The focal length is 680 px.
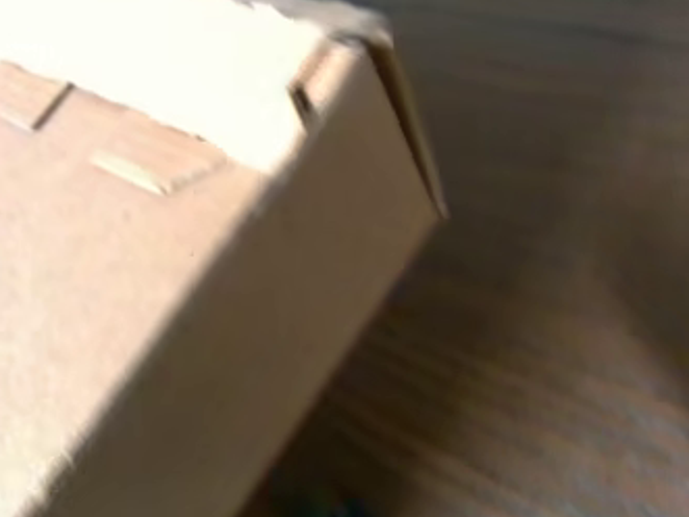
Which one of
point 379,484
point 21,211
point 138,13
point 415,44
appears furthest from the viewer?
point 415,44

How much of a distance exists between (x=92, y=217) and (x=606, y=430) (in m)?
0.119

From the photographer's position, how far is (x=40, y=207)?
5.83 inches

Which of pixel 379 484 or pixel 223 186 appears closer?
pixel 223 186

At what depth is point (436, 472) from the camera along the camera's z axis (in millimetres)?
164

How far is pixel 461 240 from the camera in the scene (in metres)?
0.177

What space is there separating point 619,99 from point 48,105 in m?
0.138

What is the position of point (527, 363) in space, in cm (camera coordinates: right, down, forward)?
(4.3, 2.5, 16.0)

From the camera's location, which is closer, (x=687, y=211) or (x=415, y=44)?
(x=687, y=211)

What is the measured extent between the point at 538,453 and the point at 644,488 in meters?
0.023

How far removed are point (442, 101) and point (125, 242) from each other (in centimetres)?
10.0

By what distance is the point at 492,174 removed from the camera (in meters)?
0.178

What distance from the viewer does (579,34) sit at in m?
0.176

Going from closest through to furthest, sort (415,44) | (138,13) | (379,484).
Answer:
(138,13) → (379,484) → (415,44)

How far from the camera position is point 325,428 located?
0.182m

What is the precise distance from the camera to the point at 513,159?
0.577ft

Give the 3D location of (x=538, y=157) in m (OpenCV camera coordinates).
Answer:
(0.048, -0.025, 0.172)

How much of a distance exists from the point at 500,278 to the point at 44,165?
11.2 centimetres

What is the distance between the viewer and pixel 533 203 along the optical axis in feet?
0.557

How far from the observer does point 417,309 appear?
178 millimetres

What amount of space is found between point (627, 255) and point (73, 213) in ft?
0.403

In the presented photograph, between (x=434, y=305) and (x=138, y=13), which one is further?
(x=434, y=305)

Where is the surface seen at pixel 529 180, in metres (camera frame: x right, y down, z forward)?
(0.046, -0.019, 0.172)
